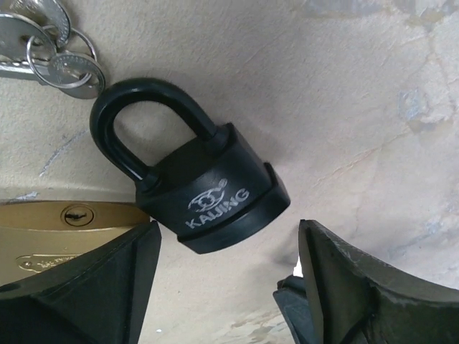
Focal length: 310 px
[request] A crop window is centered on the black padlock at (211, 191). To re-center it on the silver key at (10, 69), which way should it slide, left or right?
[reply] left
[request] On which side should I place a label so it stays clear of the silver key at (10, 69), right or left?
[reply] right
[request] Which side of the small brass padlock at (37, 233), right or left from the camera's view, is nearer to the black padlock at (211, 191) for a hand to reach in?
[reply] right
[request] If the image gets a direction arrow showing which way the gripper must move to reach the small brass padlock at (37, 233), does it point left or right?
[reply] left
